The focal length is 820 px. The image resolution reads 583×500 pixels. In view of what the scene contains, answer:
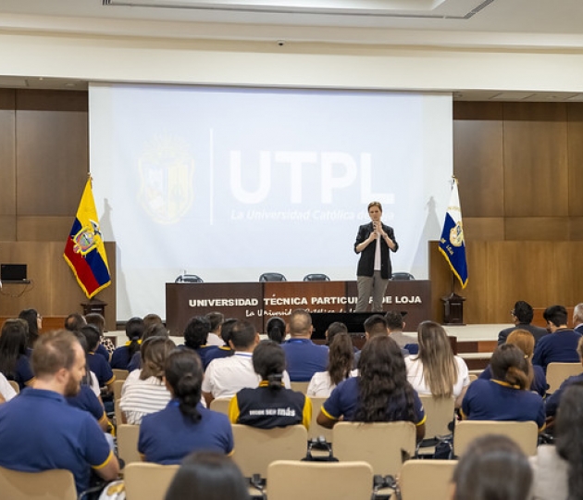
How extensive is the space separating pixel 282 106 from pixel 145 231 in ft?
9.08

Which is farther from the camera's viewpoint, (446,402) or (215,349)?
(215,349)

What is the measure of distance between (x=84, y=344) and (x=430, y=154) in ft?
28.8

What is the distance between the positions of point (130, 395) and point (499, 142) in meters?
10.9

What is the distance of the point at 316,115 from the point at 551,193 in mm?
4424

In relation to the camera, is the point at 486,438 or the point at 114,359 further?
the point at 114,359

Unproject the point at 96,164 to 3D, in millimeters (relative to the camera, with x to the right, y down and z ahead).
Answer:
(-2796, -1229, 11758)

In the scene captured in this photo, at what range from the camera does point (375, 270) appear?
9.19m

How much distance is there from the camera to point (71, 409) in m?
2.91

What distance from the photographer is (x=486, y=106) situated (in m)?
13.8

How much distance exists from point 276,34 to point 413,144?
106 inches

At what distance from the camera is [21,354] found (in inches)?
206

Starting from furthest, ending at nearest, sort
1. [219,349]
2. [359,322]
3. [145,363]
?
[359,322]
[219,349]
[145,363]

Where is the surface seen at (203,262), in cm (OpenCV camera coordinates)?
(-129, 18, 1200)

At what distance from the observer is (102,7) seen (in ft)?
35.0

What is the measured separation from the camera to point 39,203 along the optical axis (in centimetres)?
1248

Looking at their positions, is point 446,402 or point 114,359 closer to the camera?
point 446,402

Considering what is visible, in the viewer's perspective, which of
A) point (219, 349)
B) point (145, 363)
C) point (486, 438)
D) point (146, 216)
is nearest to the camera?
point (486, 438)

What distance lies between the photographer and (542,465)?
247cm

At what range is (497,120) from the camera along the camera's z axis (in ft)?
45.1

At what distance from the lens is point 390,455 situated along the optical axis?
3.73m

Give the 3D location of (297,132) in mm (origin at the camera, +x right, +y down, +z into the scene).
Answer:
(90, -1756, 12289)

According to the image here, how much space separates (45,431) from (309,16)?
9121 mm
